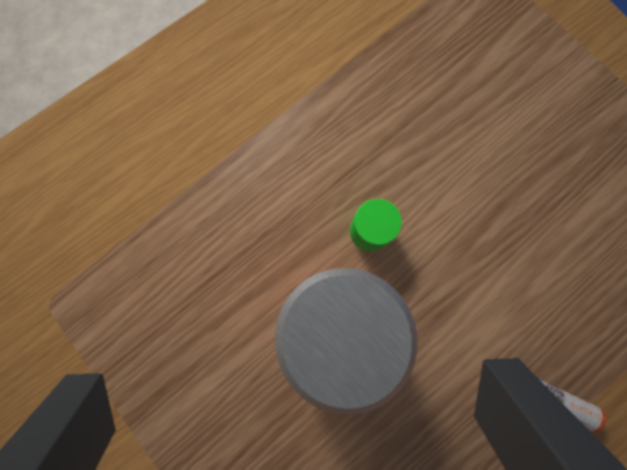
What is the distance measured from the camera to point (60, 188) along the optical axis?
12.77 inches

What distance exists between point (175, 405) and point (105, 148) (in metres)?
0.226

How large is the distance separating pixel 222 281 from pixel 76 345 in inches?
5.05

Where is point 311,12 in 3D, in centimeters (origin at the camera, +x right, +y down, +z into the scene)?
(-0.2, -20.4, 35.2)

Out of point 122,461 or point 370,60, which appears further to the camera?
point 370,60

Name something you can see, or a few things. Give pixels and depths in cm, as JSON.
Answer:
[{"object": "cylinder", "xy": [375, 225], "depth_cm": 27.7}, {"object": "can", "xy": [346, 341], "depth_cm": 19.6}]

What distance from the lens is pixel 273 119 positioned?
33.4 cm

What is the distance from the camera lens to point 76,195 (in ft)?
1.061

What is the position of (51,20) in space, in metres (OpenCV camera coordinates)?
(-0.852, -0.698, 1.212)

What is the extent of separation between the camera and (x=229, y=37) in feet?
1.141

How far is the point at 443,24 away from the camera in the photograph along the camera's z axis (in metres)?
0.349

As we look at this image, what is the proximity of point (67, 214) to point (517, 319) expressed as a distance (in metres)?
0.380

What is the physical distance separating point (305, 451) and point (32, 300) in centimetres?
25.2

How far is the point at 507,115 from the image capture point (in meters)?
0.334

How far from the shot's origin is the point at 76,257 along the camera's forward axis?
12.38 inches

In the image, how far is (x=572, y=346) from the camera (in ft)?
0.993
